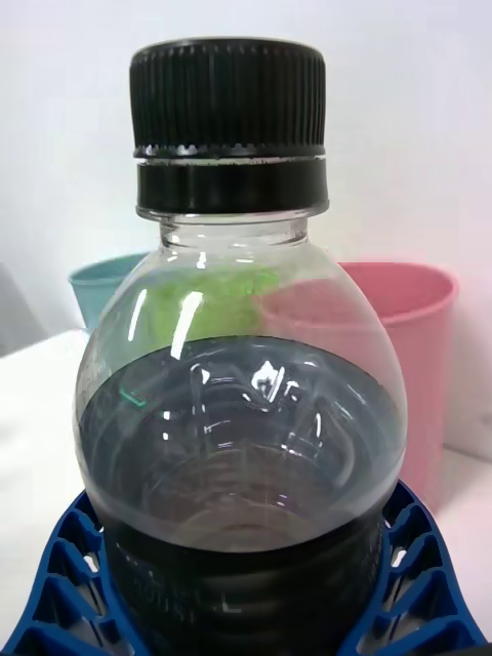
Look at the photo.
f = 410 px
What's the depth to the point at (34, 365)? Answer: 35.3 inches
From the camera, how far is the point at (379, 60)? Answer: 13.9 inches
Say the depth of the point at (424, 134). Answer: 13.8 inches
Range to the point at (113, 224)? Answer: 28.3 inches
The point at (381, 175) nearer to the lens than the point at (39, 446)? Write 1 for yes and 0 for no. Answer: 1
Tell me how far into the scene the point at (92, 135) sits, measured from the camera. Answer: 26.0 inches
